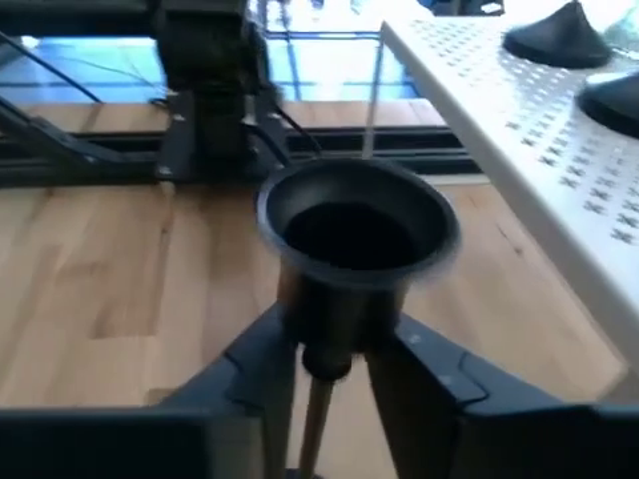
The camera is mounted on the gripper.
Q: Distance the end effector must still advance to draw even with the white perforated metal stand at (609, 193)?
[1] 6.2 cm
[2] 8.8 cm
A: 1
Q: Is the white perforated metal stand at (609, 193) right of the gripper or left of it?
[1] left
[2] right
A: 2
